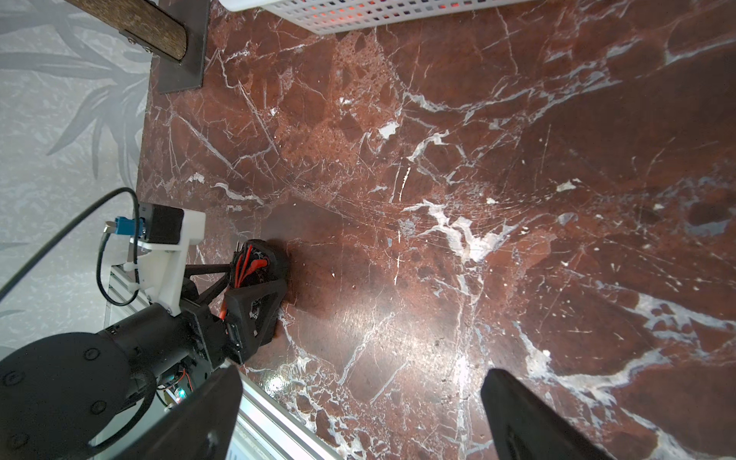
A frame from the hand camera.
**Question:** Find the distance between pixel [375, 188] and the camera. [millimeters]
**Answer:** 271 mm

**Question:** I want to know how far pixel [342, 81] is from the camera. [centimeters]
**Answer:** 29.3 cm

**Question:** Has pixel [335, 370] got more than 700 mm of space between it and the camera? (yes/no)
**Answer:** no

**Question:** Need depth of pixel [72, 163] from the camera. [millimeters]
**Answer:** 504 mm

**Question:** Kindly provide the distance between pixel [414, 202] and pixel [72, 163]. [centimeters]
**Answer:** 67.0 cm

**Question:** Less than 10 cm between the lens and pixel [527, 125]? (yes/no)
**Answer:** no

